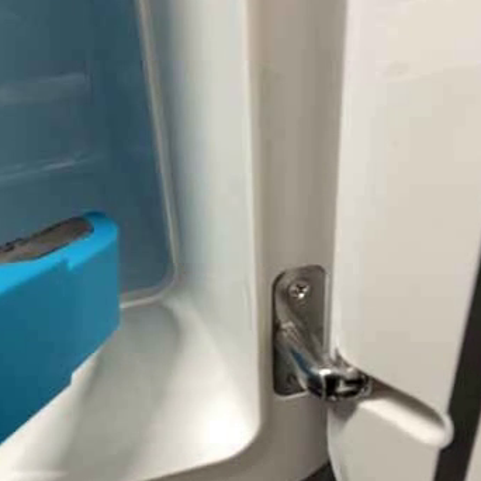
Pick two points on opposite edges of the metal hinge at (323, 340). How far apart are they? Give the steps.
Actual size ≈ 2.7 cm
Opposite edges: (323, 267), (323, 398)
Size in the image = 398 - 267 = 131 px
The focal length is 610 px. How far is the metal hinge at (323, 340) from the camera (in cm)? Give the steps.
Depth = focal length · actual size / size in the image = 610 · 2.7 / 131 = 12.6 cm
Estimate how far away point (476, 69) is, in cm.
8.2
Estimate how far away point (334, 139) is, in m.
0.110
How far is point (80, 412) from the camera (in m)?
0.175
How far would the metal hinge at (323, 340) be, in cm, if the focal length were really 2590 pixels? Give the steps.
Depth = focal length · actual size / size in the image = 2590 · 2.7 / 131 = 53.4 cm
